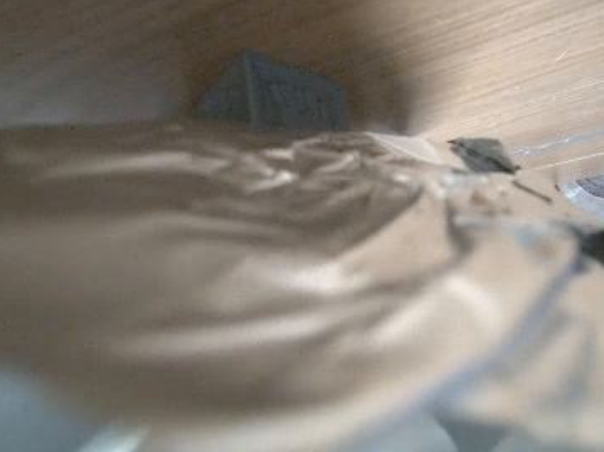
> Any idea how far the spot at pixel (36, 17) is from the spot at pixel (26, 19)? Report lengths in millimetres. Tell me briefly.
Roughly 3 mm.
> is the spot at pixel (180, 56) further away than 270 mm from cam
no
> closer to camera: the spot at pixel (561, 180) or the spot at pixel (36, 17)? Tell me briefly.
The spot at pixel (36, 17), by the look of it.
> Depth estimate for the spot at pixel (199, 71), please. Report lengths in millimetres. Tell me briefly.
160 mm or so.
